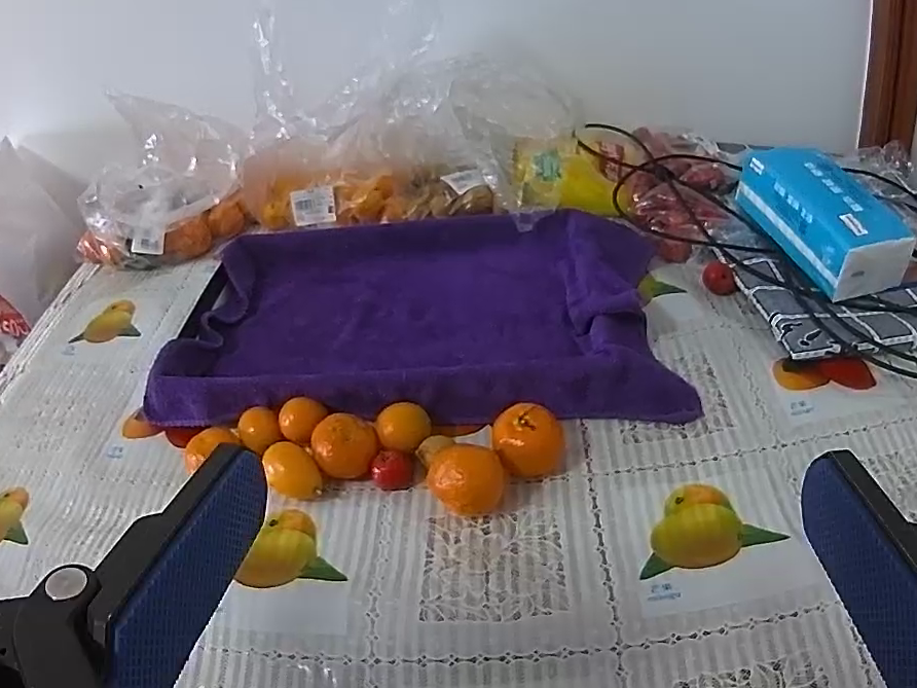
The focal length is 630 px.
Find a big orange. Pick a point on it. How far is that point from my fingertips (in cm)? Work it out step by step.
Where the fingertips would meet: at (540, 443), depth ≈ 12.9 cm
Big orange: at (530, 444), depth ≈ 34.9 cm
Ahead = object depth - fingertip depth = 34.9 - 12.9 = 22.0 cm
Right of the fingertips ≈ -0.3 cm
Down from the fingertips ≈ 6.3 cm
Straight-line distance = sqrt(ahead^2 + right^2 + down^2) = sqrt(22.0^2 + (-0.3)^2 + 6.3^2) = 22.9 cm
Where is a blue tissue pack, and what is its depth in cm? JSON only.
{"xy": [833, 226], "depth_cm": 45.1}
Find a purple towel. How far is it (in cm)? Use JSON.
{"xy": [473, 315], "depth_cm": 49.4}
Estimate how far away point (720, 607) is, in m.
0.277
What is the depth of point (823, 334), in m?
0.422
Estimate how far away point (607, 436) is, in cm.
38.8
